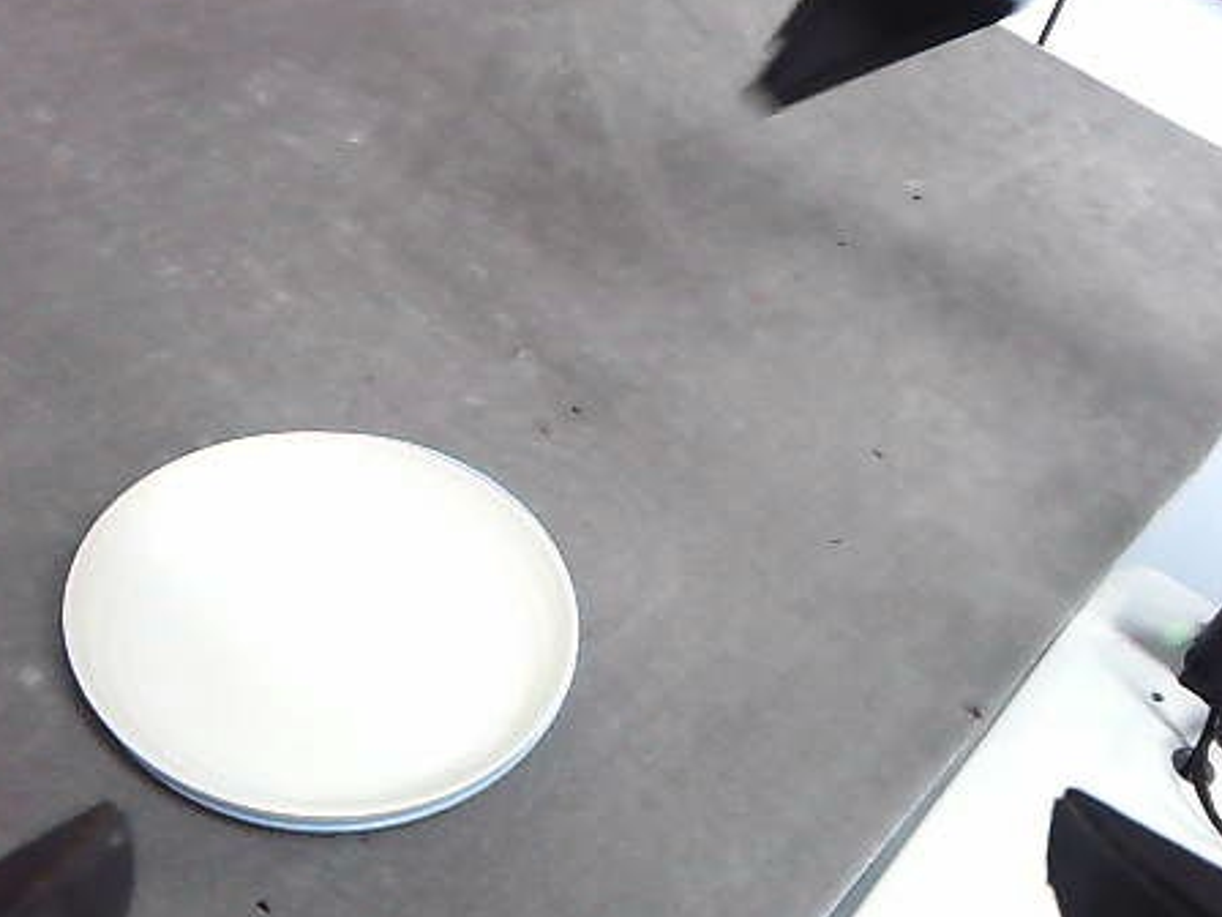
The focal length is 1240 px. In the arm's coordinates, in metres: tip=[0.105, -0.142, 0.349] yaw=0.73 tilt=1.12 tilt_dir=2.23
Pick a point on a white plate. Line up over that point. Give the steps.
White plate: pixel (323, 623)
Spot straight below the gripper: below the image
Gap right in the image ≈ -0.075 m
Gap up in the image ≈ 0.276 m
Image right, in the arm's axes = (cos(yaw), sin(yaw)) = (cos(0.73), sin(0.73)) = (0.745, 0.667)
Image up, in the arm's axes = (-sin(yaw), cos(yaw)) = (-0.667, 0.745)
Move = gap right * image right + gap up * image up = -0.075 * (0.745, 0.667) + 0.276 * (-0.667, 0.745) = (-0.240, 0.156) m
New position = tip + move = (0.105, -0.142) + (-0.240, 0.156) = (-0.135, 0.014) m
Distance to move = sqrt((-0.240)^2 + 0.156^2) = 0.286 m
Lined up before the move (within 0.02 m)? 0.286 >= 0.02, so no
